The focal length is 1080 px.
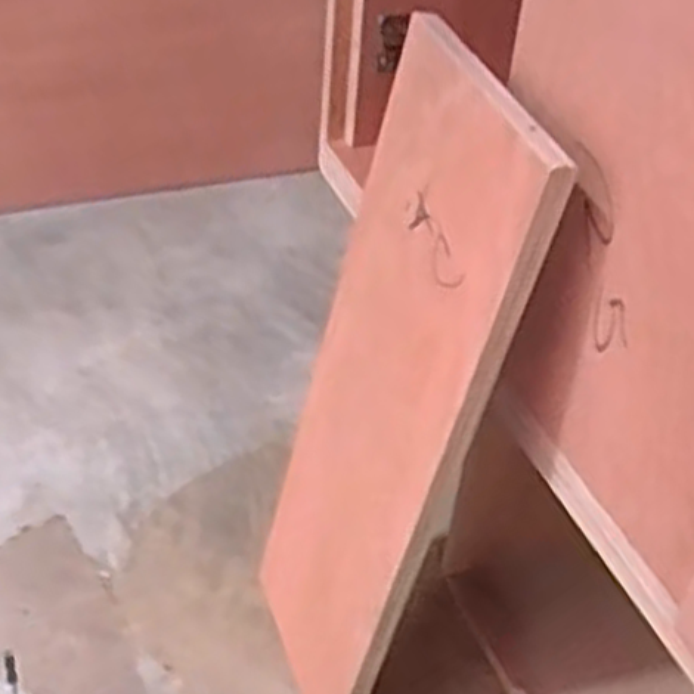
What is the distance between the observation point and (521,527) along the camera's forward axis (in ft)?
3.366

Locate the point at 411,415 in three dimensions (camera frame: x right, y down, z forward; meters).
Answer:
(0.045, 0.048, 0.754)

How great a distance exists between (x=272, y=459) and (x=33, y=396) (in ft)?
0.908

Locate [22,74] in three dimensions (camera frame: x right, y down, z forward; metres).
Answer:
(-0.414, -0.348, 1.416)

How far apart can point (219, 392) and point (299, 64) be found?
0.537m

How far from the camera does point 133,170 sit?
60.78 inches

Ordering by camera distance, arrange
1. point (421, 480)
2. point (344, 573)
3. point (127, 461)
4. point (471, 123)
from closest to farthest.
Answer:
point (471, 123) < point (421, 480) < point (344, 573) < point (127, 461)

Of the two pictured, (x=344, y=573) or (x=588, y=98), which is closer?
(x=588, y=98)

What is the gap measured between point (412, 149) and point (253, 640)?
50.5cm

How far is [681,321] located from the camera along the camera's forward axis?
589 mm

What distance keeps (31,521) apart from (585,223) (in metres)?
0.678

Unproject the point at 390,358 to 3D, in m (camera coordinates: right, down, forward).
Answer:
(0.032, 0.008, 0.788)

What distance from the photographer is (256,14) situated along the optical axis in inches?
57.76

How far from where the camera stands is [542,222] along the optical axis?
0.604m

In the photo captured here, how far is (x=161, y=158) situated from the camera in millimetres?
1546

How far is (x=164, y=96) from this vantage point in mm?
1508

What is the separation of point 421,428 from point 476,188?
6.90 inches

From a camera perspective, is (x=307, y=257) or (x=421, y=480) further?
(x=307, y=257)

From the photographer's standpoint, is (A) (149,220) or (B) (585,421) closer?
(B) (585,421)

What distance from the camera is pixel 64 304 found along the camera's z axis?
136.0 cm

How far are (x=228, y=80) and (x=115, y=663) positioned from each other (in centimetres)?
84.6

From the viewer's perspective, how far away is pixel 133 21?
4.720ft

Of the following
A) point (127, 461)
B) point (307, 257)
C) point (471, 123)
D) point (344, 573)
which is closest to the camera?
point (471, 123)
